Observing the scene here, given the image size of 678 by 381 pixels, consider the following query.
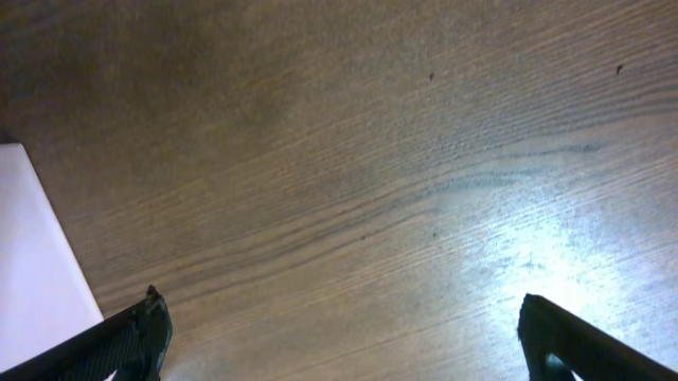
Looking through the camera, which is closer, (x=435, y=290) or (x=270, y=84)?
(x=270, y=84)

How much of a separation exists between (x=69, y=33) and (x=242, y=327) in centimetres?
19.1

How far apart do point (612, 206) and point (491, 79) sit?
0.11 m

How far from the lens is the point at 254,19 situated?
175 mm

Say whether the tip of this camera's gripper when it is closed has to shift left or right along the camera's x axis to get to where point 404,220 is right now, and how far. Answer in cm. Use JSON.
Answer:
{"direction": "right", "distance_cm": 4.0}

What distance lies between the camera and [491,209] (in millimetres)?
201

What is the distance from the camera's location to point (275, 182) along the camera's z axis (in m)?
0.20

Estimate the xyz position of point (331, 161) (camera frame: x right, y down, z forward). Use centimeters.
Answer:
(-0.3, -1.6, 19.3)

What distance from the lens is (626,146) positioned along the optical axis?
19.3cm

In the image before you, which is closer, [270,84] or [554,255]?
[270,84]

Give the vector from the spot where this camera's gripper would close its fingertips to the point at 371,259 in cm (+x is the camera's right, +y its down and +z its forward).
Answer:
(2.2, 0.8, 11.3)

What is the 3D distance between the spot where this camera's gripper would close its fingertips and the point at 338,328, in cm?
13.6

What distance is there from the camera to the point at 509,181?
0.20 m

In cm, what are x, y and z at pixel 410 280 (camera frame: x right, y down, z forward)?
(4.6, 5.7, 21.2)

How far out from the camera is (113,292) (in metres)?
0.21

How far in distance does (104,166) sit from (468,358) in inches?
10.01

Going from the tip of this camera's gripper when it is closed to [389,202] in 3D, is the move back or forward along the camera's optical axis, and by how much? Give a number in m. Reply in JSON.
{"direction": "forward", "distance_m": 0.105}

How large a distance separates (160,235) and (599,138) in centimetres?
25.9

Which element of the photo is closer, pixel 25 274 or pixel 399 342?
pixel 25 274

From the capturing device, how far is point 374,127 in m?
0.19

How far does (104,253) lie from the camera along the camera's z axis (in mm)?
205

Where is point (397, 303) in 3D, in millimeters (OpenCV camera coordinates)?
(39, 72, 216)

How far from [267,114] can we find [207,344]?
6.00 inches

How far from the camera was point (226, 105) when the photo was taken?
18.5 cm

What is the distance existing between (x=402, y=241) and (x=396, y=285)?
2.9 cm
